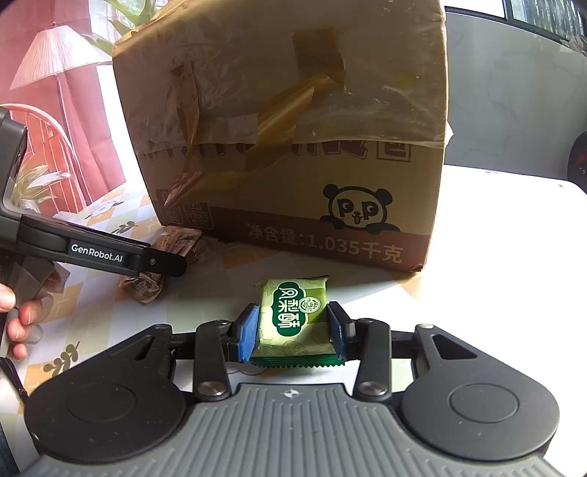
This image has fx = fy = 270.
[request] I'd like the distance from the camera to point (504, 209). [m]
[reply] ~0.237 m
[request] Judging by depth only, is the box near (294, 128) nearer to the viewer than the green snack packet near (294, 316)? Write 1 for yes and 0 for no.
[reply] 0
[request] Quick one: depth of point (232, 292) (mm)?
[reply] ~200 mm
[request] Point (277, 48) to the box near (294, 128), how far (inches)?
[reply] ~2.1 in
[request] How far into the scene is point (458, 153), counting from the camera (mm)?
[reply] ~1227 mm
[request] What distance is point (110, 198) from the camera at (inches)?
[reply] ~17.6 in
